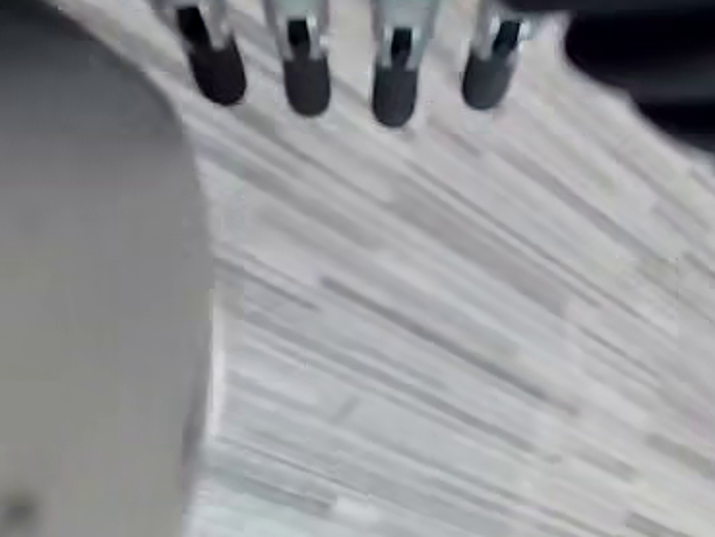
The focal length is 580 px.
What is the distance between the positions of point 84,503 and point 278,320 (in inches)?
21.24

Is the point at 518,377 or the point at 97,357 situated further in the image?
the point at 518,377

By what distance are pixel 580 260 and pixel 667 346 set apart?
0.764ft

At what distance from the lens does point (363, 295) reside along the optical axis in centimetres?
70.2

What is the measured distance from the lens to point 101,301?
12.6 centimetres

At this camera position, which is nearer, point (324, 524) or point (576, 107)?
point (324, 524)

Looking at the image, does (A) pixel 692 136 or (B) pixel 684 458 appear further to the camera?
(B) pixel 684 458

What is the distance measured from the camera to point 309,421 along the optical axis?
2.216ft

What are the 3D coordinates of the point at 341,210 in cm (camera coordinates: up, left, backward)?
(6.9, 1.8, -68.8)

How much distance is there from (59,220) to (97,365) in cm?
3.1

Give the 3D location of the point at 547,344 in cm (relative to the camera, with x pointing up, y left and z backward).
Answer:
(-10.7, -27.0, -82.3)

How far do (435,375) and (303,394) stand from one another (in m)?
0.176

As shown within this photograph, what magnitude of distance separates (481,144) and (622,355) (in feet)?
1.318

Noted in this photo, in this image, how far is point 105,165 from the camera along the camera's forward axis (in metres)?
0.135

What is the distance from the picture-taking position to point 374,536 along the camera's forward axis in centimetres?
71.2

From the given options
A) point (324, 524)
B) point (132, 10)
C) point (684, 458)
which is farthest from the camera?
point (684, 458)

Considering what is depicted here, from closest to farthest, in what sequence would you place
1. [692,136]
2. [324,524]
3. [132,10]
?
[692,136], [132,10], [324,524]

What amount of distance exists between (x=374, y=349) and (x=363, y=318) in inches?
1.62

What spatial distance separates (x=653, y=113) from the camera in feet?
0.406

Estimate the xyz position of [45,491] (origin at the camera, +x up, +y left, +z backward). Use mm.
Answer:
(-40, 56, -109)

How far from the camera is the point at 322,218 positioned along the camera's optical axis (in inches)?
26.72

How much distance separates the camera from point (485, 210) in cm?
77.4

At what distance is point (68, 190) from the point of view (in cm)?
12.1
